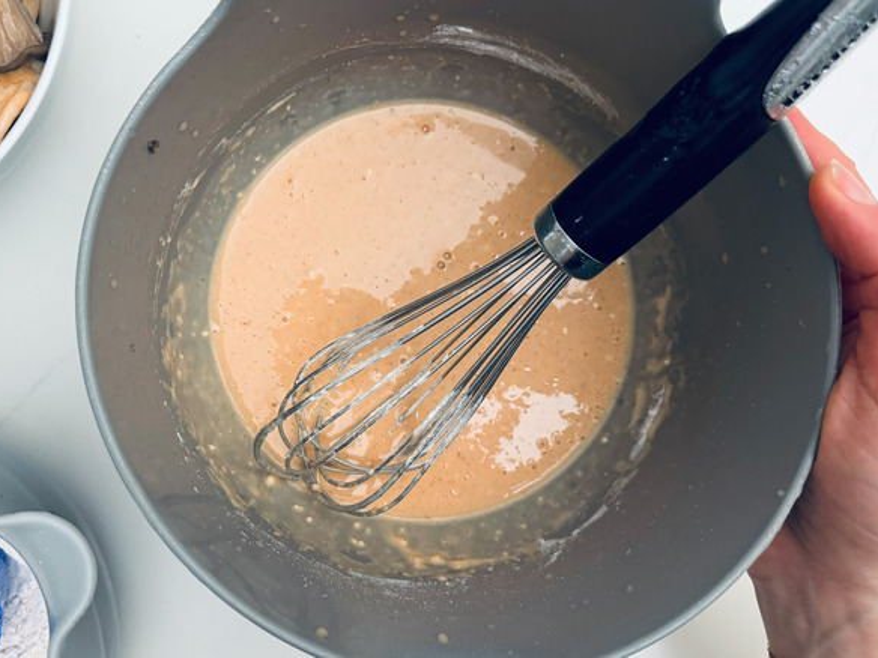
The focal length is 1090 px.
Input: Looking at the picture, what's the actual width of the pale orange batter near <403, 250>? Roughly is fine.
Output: roughly 14 cm
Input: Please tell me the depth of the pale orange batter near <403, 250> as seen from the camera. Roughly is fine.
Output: roughly 38 cm
